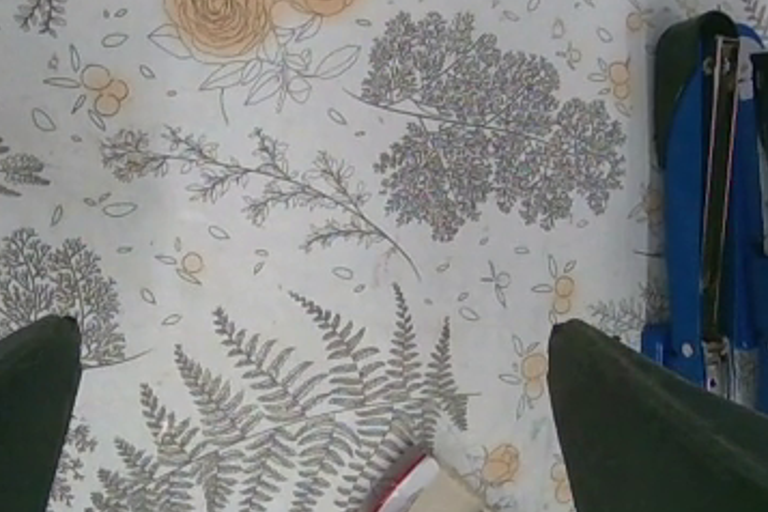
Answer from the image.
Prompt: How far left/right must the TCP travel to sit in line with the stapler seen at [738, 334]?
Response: right 198 millimetres

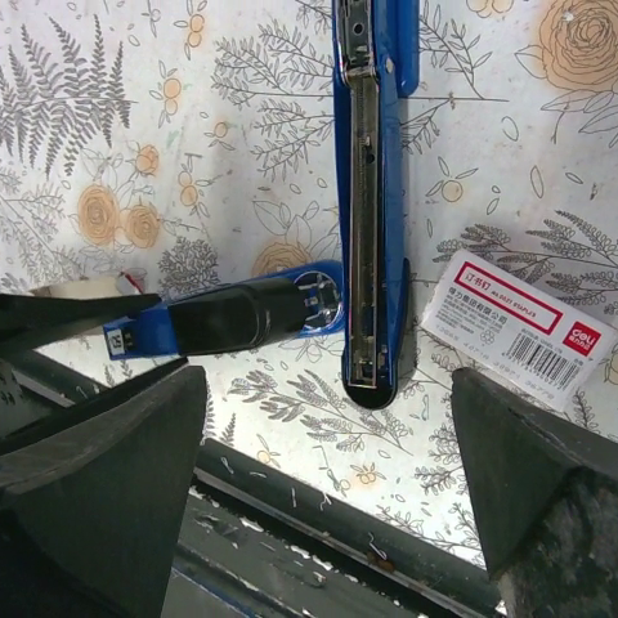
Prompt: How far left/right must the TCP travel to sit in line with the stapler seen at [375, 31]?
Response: right 18 millimetres

